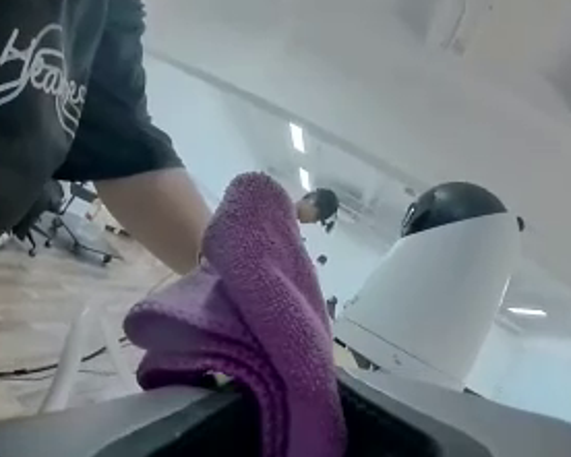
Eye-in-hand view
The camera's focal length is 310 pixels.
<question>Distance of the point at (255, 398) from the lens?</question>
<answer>Close to 8.5 centimeters.</answer>
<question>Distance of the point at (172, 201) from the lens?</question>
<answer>Close to 34.3 centimeters.</answer>
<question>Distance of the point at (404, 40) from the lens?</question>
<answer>Close to 264.1 centimeters.</answer>
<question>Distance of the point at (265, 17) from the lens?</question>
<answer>Close to 294.6 centimeters.</answer>
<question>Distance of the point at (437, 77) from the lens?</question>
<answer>Close to 257.8 centimeters.</answer>
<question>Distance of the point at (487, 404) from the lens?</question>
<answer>Close to 7.2 centimeters.</answer>
